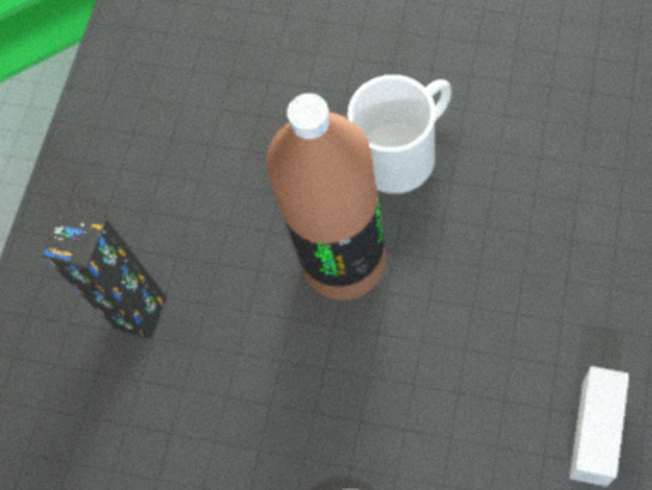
The depth at the block located at column 599, row 427 is 89 cm.
Behind the bottle located at column 329, row 199, at a greater camera distance, sits point column 319, row 84, by 32 cm.
Point column 401, row 127 has a depth from the camera of 108 cm.
The depth of the mug located at column 399, row 124 is 108 cm.
The estimated distance from the mug located at column 399, row 124 to the block located at column 599, row 427 is 39 cm.
The image puts the box located at column 105, row 273 at a depth of 88 cm.
